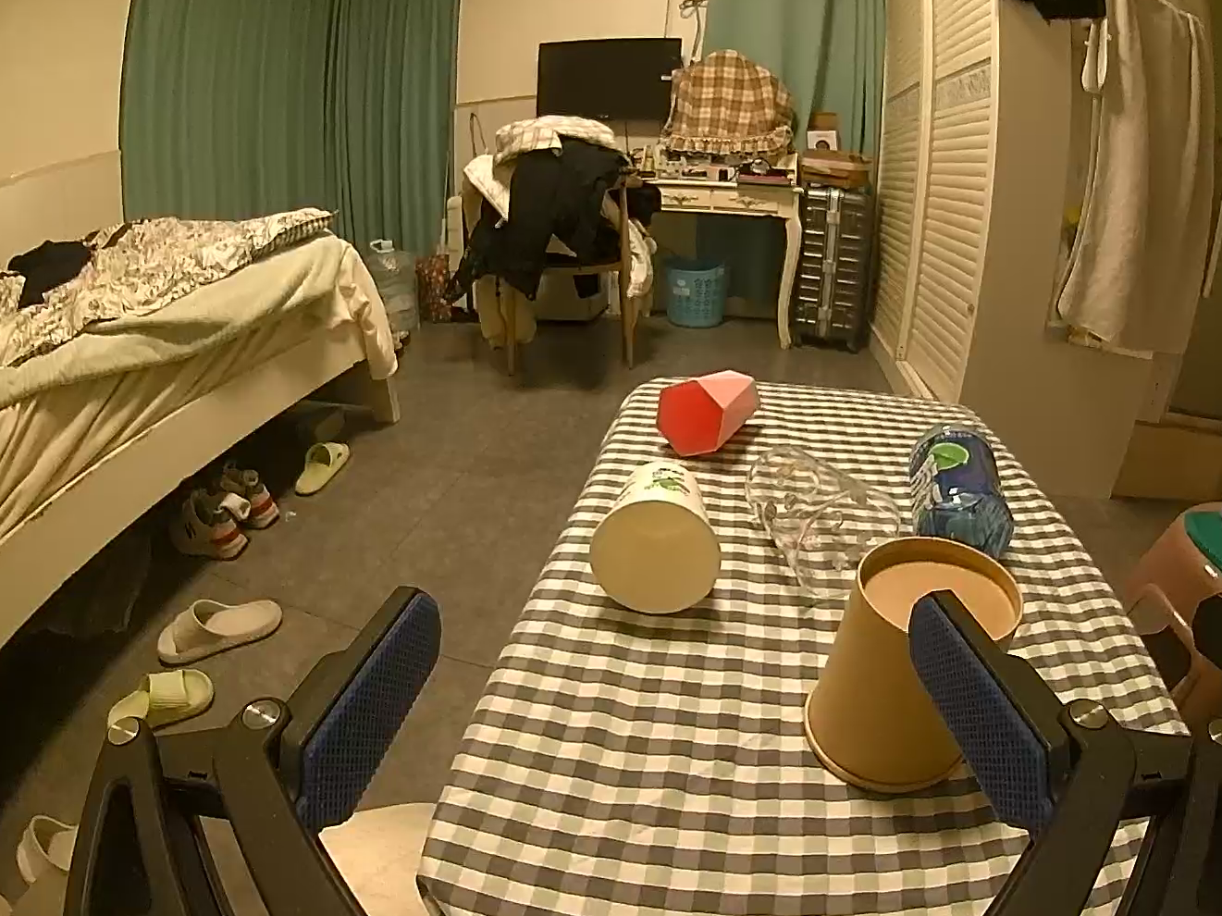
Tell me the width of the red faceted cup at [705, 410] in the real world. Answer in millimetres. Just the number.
61
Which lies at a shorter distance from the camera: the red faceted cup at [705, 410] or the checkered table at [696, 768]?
checkered table
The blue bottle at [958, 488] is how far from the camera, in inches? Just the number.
13.0
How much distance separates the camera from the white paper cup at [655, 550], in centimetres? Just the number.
29.8
